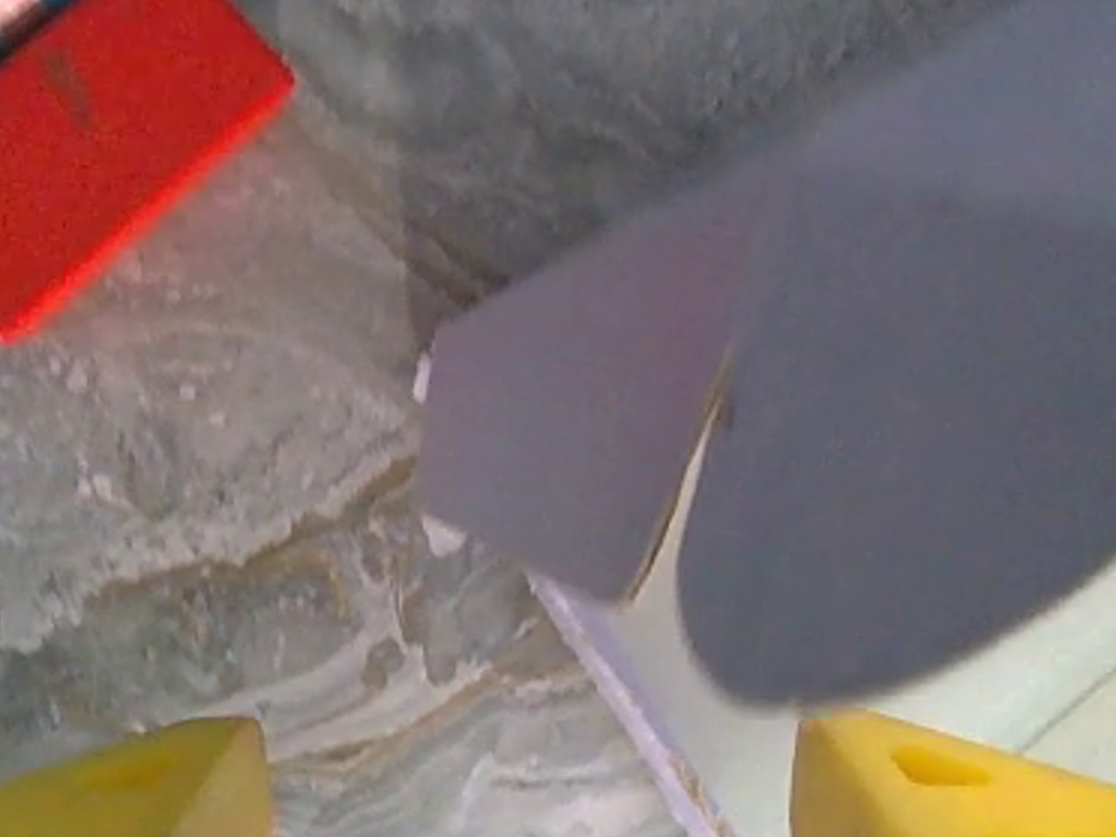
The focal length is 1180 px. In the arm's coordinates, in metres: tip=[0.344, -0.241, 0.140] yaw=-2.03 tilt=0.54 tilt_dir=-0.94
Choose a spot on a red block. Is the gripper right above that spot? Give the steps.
Red block: at (25, 187)
Spot straight below the gripper: (343, 554)
Error right in the image ≈ -0.049 m
Error up in the image ≈ 0.059 m
Image right, in the arm's axes = (cos(yaw), sin(yaw)) = (cos(-2.03), sin(-2.03)) = (-0.443, -0.896)
Image up, in the arm's axes = (-sin(yaw), cos(yaw)) = (0.896, -0.443)
Move = error right × image right + error up × image up = -0.049 × (-0.443, -0.896) + 0.059 × (0.896, -0.443) = (0.075, 0.018) m
New position = tip + move = (0.344, -0.241) + (0.075, 0.018) = (0.419, -0.223) m
Length of the move = √(0.075² + 0.018²) = 0.077 m
Lined up (within 0.02 m)? 0.077 ≥ 0.02, so no
